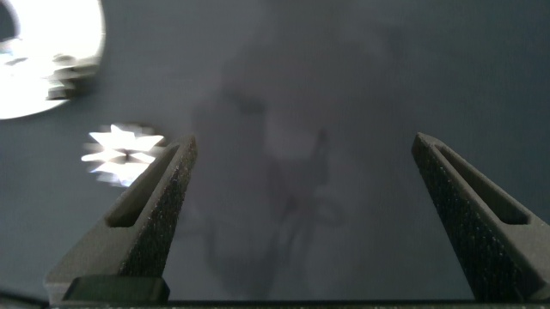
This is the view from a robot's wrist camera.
Need the closer of the spot at pixel <469, 139> and the spot at pixel <47, 211> to the camera.
1) the spot at pixel <469, 139>
2) the spot at pixel <47, 211>
2) the spot at pixel <47, 211>
Need the closer of the spot at pixel <94, 132> and the spot at pixel <491, 263> to the camera.
1) the spot at pixel <94, 132>
2) the spot at pixel <491, 263>
2) the spot at pixel <491, 263>
Need the closer of the spot at pixel <313, 31> and the spot at pixel <63, 276> to the camera.
1) the spot at pixel <313, 31>
2) the spot at pixel <63, 276>
2) the spot at pixel <63, 276>
So how far away from us is the spot at pixel <276, 24> in this picture?
1) 13.5 cm
2) 23.9 cm
3) 42.1 cm
4) 74.4 cm
2) 23.9 cm
